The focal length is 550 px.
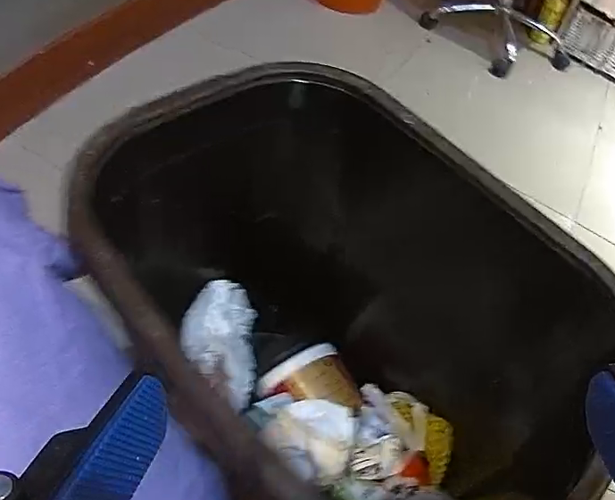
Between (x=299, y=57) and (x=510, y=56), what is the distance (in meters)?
0.623

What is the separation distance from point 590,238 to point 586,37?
86.5cm

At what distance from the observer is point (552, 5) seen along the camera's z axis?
1564 mm

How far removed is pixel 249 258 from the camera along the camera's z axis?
443mm

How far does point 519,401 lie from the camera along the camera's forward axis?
1.109 ft

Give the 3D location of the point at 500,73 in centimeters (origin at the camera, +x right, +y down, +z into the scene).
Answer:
(55.8, -51.8, 147.7)

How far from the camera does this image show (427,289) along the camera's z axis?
36.7 cm

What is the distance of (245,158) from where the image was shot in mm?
364

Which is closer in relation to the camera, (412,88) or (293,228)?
(293,228)

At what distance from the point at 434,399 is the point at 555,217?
0.883m

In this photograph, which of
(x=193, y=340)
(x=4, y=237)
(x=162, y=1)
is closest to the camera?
(x=4, y=237)

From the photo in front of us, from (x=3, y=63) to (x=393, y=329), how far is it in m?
1.067

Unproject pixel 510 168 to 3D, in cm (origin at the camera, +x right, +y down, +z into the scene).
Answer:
(48.0, -19.4, 123.3)

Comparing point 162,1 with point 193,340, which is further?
point 162,1

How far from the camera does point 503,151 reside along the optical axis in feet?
4.153

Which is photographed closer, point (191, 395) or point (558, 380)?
point (191, 395)

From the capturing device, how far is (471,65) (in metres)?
1.495

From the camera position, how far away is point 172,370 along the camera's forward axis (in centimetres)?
20.3

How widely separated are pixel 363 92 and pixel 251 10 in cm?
133.6

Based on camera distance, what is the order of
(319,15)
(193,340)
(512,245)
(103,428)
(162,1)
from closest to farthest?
1. (103,428)
2. (512,245)
3. (193,340)
4. (162,1)
5. (319,15)

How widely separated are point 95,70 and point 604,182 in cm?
132.2

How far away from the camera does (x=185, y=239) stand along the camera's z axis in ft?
1.229

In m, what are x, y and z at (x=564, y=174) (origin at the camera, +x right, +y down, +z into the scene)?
(0.638, -0.186, 1.252)
